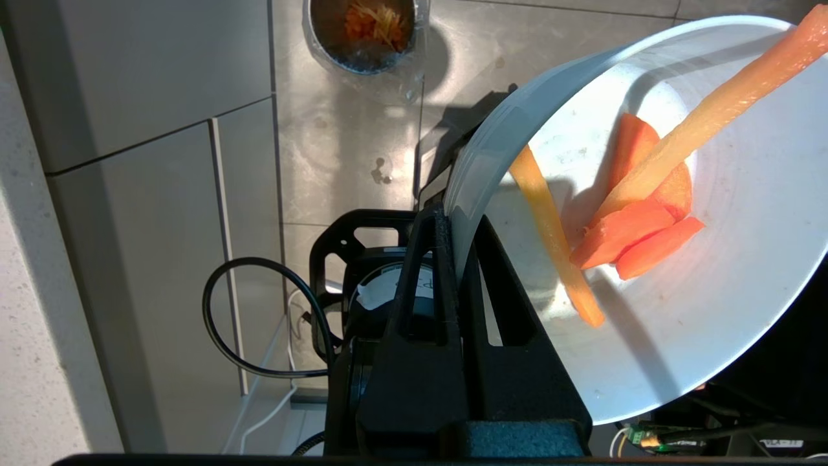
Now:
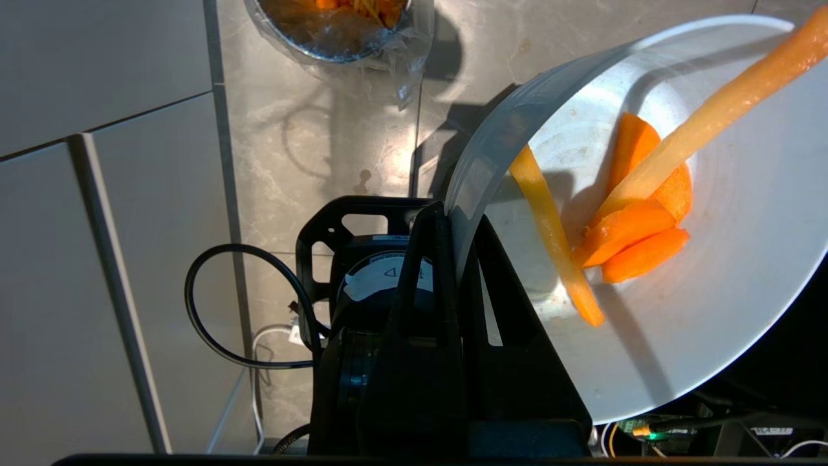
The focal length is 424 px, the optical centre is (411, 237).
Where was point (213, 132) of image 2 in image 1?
[270, 127]
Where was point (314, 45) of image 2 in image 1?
[350, 63]
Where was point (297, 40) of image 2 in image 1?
[339, 60]
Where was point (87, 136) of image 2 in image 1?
[215, 121]
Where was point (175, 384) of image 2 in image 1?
[245, 305]
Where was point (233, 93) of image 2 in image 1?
[282, 99]
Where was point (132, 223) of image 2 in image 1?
[228, 181]
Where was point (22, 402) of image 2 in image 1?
[184, 274]
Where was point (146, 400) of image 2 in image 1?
[231, 307]
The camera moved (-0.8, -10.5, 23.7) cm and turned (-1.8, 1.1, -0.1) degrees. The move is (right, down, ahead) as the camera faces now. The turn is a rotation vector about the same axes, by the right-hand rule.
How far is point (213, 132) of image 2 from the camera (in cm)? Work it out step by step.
Match in image 1: (270, 127)
Lens distortion: small
Without the rotation = (270, 127) rotated by (1.8, -1.1, 0.1) degrees = (260, 112)
Disparity in x = 260 − 213 = 47 px
Pixels from centre = 260 − 411 = -151 px
Depth = (focal length × move right − pixels from centre × move ahead) ÷ disparity = (424 × (-0.8) − (-151) × 23.7) ÷ 47 = (-339.2 − (-3578.7)) ÷ 47 = 3239.5 ÷ 47 = 68.9 cm
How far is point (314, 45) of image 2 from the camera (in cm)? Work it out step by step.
Match in image 1: (350, 63)
Lens distortion: small
Without the rotation = (350, 63) rotated by (1.8, -1.1, 0.1) degrees = (341, 47)
Disparity in x = 341 − 314 = 27 px
Pixels from centre = 341 − 411 = -70 px
Depth = (focal length × move right − pixels from centre × move ahead) ÷ disparity = (424 × (-0.8) − (-70) × 23.7) ÷ 27 = (-339.2 − (-1659)) ÷ 27 = 1319.8 ÷ 27 = 48.9 cm
